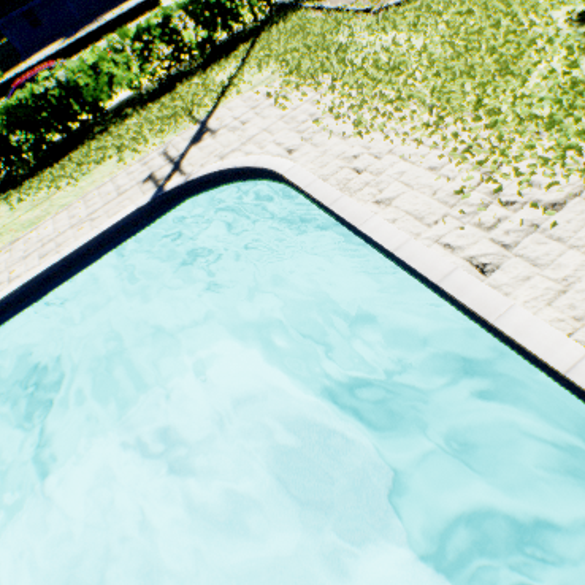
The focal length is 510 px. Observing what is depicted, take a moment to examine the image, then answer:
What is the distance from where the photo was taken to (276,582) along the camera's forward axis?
6.87 metres

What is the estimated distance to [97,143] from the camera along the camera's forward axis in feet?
48.5

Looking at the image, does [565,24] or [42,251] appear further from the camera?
[42,251]

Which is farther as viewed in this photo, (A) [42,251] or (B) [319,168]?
(A) [42,251]

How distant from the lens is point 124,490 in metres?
9.49

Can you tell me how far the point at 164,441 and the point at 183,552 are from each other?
7.65 ft

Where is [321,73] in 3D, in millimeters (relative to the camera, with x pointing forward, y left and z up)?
(11043, -669, 4900)

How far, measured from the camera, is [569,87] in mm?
6486

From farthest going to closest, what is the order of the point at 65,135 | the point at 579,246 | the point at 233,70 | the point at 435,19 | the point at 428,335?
the point at 65,135 → the point at 233,70 → the point at 435,19 → the point at 428,335 → the point at 579,246

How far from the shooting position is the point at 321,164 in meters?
8.29

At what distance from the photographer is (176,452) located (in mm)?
9500

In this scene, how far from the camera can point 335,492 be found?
7328 millimetres

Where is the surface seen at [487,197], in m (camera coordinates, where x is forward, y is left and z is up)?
(5.87, -2.38, 1.16)

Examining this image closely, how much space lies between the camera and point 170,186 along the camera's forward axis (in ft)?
33.9

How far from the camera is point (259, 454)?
851 cm

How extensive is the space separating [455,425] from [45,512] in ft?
25.4

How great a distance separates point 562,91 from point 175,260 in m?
8.04

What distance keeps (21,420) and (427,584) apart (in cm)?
915

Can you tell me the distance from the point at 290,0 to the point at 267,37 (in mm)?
3218

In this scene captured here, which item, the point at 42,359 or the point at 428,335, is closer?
the point at 428,335

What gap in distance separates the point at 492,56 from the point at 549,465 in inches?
259

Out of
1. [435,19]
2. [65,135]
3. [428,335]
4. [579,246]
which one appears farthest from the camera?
[65,135]

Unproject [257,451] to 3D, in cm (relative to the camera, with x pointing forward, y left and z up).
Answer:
(857, 52, -256)
